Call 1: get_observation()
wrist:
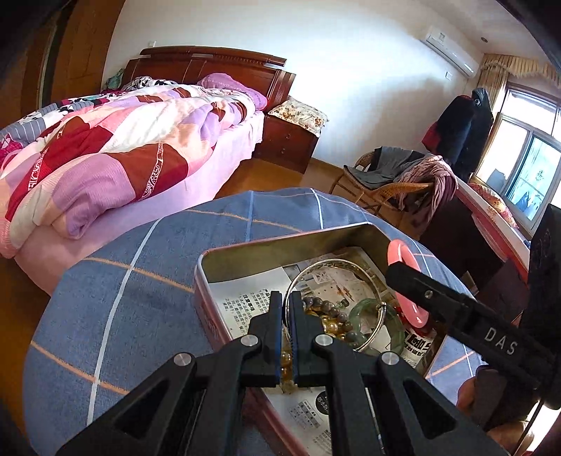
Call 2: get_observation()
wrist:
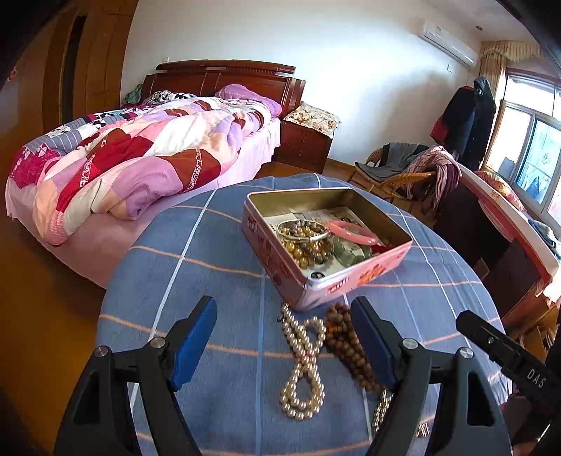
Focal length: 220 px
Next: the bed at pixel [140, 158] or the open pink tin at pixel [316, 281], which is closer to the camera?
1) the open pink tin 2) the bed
1
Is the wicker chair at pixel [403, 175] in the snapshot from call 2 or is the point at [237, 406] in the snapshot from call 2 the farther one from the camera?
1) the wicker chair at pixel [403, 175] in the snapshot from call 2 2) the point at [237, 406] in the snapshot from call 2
1
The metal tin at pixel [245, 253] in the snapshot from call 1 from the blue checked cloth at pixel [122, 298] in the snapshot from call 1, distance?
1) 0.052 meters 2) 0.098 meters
2
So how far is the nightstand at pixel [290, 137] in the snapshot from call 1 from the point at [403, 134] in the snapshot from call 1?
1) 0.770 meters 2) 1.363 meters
2
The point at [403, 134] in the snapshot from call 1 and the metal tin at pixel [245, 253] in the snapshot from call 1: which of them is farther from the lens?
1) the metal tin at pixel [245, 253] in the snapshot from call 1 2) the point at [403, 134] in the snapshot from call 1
2
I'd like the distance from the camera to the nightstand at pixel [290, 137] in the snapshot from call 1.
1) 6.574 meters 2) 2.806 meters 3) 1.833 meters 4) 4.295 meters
3
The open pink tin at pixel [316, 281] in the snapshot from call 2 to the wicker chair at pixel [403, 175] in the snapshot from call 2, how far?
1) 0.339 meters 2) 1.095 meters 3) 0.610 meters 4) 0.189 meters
2
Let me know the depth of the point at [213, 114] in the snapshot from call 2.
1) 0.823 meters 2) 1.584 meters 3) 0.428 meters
1
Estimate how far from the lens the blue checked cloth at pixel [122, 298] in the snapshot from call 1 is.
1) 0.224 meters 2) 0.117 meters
2
